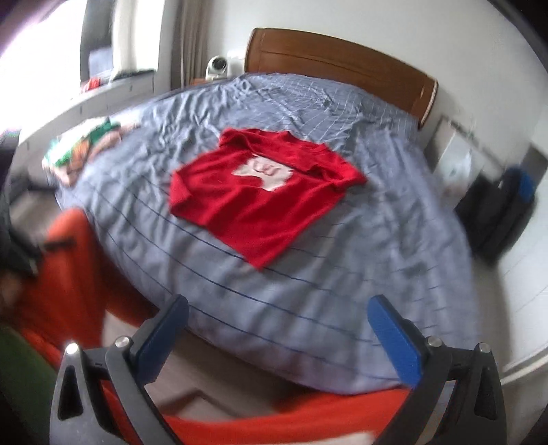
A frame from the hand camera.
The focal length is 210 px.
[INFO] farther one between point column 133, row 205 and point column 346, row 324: point column 133, row 205
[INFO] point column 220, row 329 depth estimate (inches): 11.1
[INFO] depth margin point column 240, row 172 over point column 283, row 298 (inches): 6.3
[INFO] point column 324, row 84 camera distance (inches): 50.2
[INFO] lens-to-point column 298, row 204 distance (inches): 16.6
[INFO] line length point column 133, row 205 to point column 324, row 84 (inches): 61.4
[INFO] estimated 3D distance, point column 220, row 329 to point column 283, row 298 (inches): 4.2
